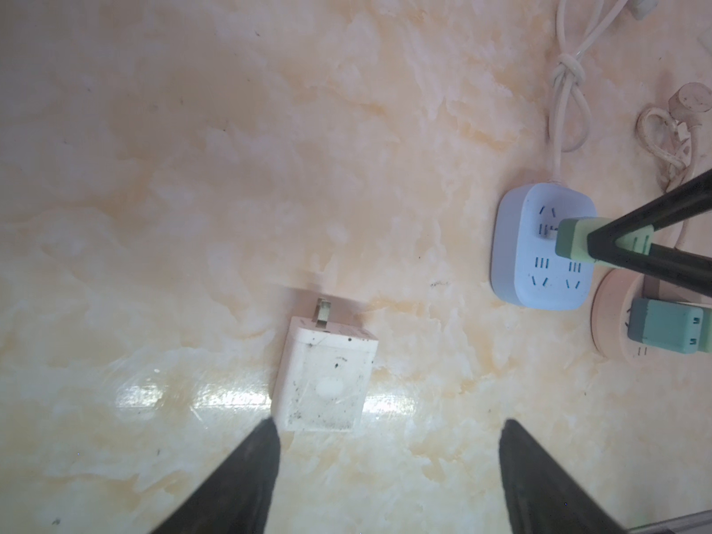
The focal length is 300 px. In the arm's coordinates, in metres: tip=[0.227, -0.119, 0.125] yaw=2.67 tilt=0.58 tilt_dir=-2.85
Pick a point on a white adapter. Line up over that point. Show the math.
White adapter: pixel (325, 374)
Spot straight below the gripper: (318, 350)
Error right in the image ≈ 0.003 m
Error up in the image ≈ -0.014 m
Image right, in the arm's axes = (cos(yaw), sin(yaw)) = (cos(2.67), sin(2.67)) = (-0.891, 0.454)
Image up, in the arm's axes = (-sin(yaw), cos(yaw)) = (-0.454, -0.891)
Move = error right × image right + error up × image up = 0.003 × (-0.891, 0.454) + (-0.014) × (-0.454, -0.891) = (0.004, 0.014) m
New position = tip + move = (0.227, -0.119) + (0.004, 0.014) = (0.231, -0.105) m
Distance to move = √(0.004² + 0.014²) = 0.015 m
Lined up before the move (within 0.02 m)? 0.015 < 0.02, so yes
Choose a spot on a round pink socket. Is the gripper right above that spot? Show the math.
Round pink socket: pixel (612, 301)
Spot straight below the gripper: (318, 350)
Error right in the image ≈ 0.306 m
Error up in the image ≈ 0.000 m
Image right, in the arm's axes = (cos(yaw), sin(yaw)) = (cos(2.67), sin(2.67)) = (-0.891, 0.454)
Image up, in the arm's axes = (-sin(yaw), cos(yaw)) = (-0.454, -0.891)
Move = error right × image right + error up × image up = 0.306 × (-0.891, 0.454) + 0.000 × (-0.454, -0.891) = (-0.273, 0.139) m
New position = tip + move = (0.227, -0.119) + (-0.273, 0.139) = (-0.046, 0.020) m
Distance to move = √((-0.273)² + 0.139²) = 0.306 m
Lined up (within 0.02 m)? 0.306 ≥ 0.02, so no
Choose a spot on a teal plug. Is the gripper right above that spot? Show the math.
Teal plug: pixel (664, 330)
Spot straight below the gripper: (318, 350)
Error right in the image ≈ 0.317 m
Error up in the image ≈ -0.020 m (as if seen from straight overhead; perspective puts the point's pixel above the landing spot)
Image right, in the arm's axes = (cos(yaw), sin(yaw)) = (cos(2.67), sin(2.67)) = (-0.891, 0.454)
Image up, in the arm's axes = (-sin(yaw), cos(yaw)) = (-0.454, -0.891)
Move = error right × image right + error up × image up = 0.317 × (-0.891, 0.454) + (-0.020) × (-0.454, -0.891) = (-0.273, 0.162) m
New position = tip + move = (0.227, -0.119) + (-0.273, 0.162) = (-0.046, 0.043) m
Distance to move = √((-0.273)² + 0.162²) = 0.317 m
Lined up (within 0.02 m)? 0.317 ≥ 0.02, so no
